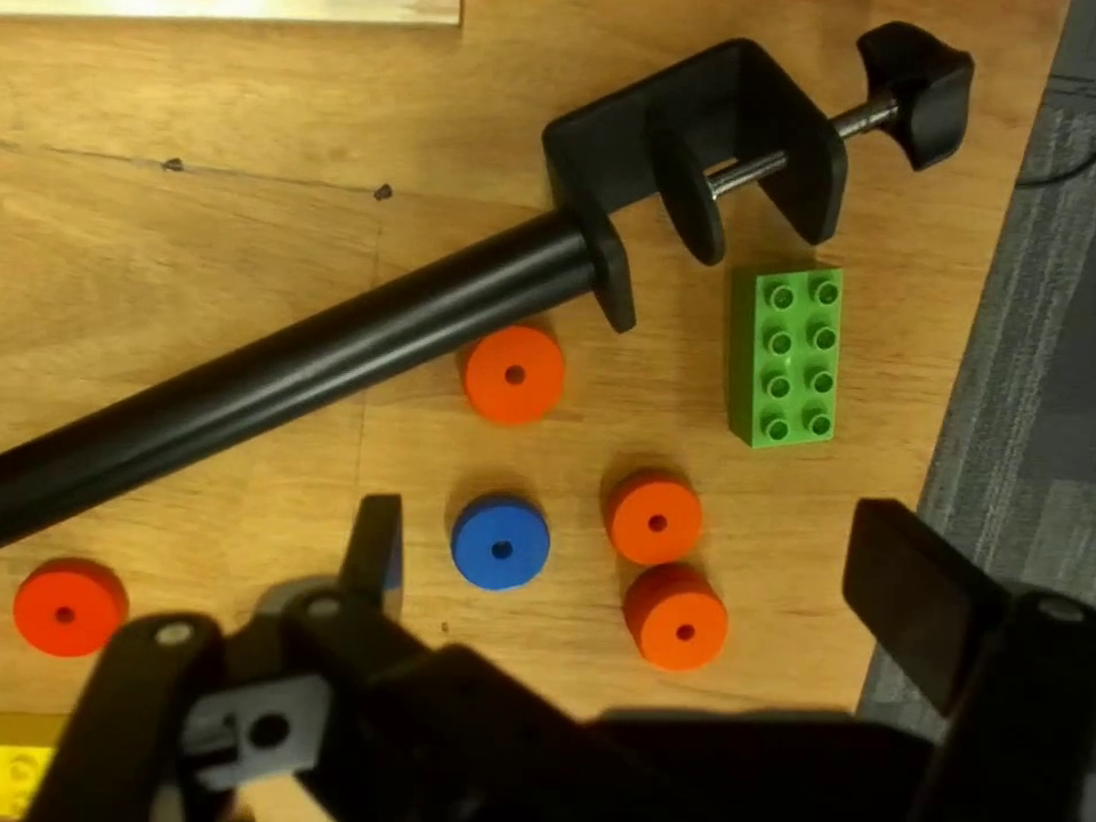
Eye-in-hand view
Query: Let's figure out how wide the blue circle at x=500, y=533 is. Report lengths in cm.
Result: 3.8 centimeters
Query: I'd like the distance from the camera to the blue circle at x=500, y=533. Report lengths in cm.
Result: 31.0 centimeters.
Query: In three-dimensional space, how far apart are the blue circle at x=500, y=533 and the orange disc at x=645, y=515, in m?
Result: Just about 0.055 meters.
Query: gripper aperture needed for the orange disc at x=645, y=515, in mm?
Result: I'd put it at 36 millimeters.
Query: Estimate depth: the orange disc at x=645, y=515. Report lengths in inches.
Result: Its depth is about 12.4 inches.
